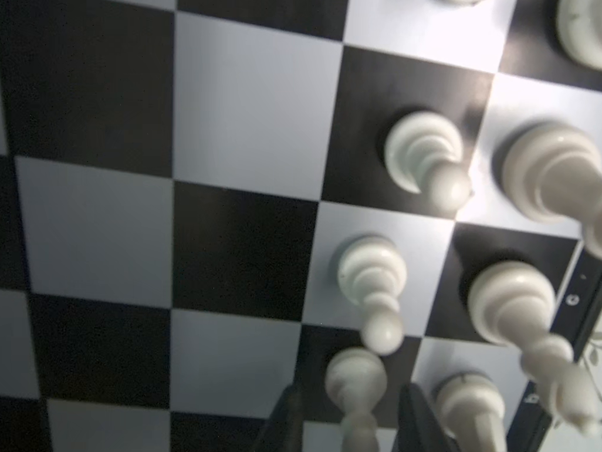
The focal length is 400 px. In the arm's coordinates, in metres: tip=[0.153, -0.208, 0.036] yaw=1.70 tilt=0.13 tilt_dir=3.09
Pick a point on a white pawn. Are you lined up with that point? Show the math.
White pawn: pixel (355, 375)
Going straight down, the gripper lands at: (346, 410)
Gap right in the image ≈ 0.002 m
Gap up in the image ≈ 0.004 m
Image right, in the arm's axes = (cos(yaw), sin(yaw)) = (cos(1.70), sin(1.70)) = (-0.129, 0.992)
Image up, in the arm's axes = (-sin(yaw), cos(yaw)) = (-0.992, -0.129)
Move = gap right · image right + gap up · image up = 0.002 · (-0.129, 0.992) + 0.004 · (-0.992, -0.129) = (-0.004, 0.001) m
Goal = tip + move = (0.153, -0.208) + (-0.004, 0.001) = (0.149, -0.207) m
Distance to move = √((-0.004)² + 0.001²) = 0.004 m
Lined up (within 0.02 m)? 0.004 < 0.02, so yes
